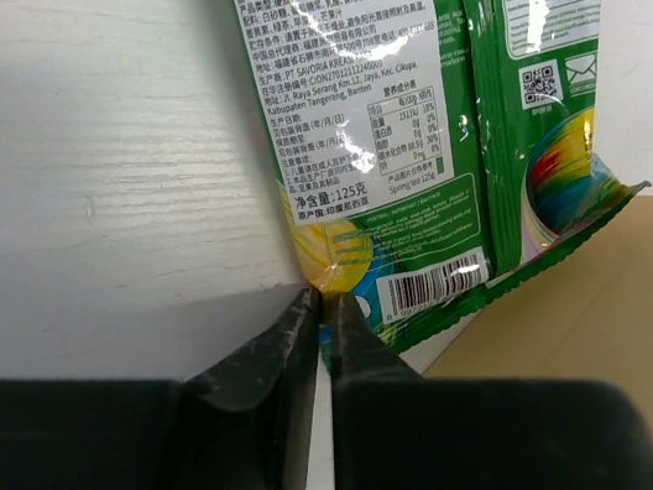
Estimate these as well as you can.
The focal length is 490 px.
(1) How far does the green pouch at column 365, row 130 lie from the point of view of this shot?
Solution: 13.0 centimetres
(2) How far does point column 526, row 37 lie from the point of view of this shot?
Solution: 13.7 centimetres
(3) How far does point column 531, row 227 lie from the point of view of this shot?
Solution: 15.7 centimetres
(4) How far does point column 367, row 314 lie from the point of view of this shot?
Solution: 14.5 centimetres
